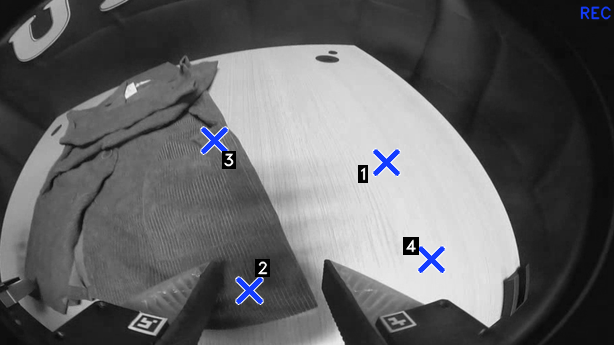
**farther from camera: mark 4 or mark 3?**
Mark 3.

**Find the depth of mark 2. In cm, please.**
14.7cm.

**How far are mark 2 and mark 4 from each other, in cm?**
18.3cm.

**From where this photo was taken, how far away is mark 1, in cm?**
25.4cm.

